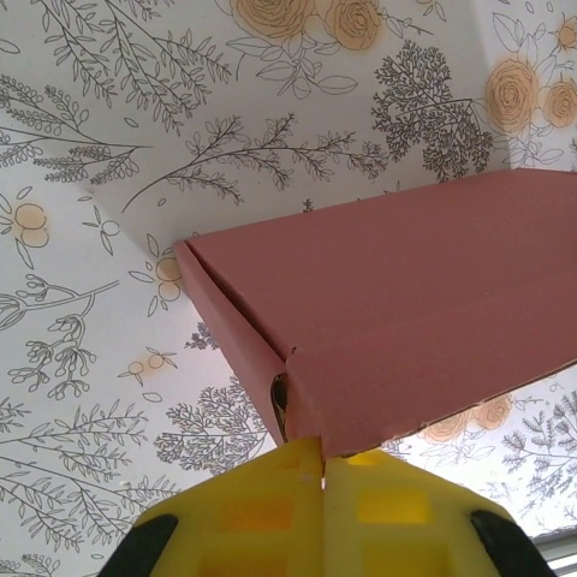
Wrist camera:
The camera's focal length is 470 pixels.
- what in-plane offset gets the end effector aligned with the paper box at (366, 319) in the wrist cam view
Report lengths in cm. Return JSON. Count right and down as positive.
- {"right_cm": 1.0, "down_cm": -1.5}
- The paper box — how far ahead of the fingertips along the approach axis, in cm? Return JSON.
- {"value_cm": 3.1}
